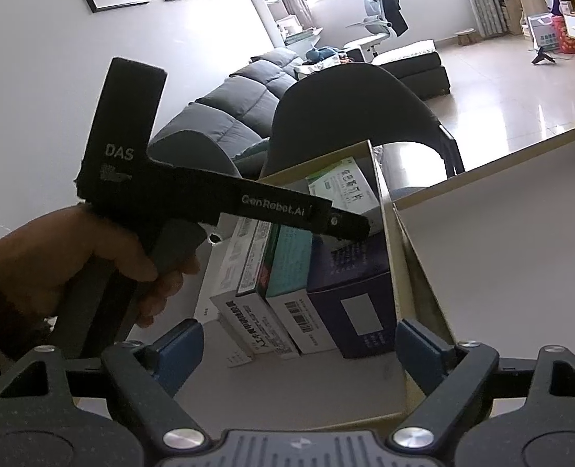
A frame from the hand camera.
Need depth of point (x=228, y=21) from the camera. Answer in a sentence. It's 2.70 m away.
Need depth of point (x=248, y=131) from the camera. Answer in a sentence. It's 1.87 m away.
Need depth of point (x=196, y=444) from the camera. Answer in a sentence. It's 0.06 m away.
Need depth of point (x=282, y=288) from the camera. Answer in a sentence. It's 0.31 m away.
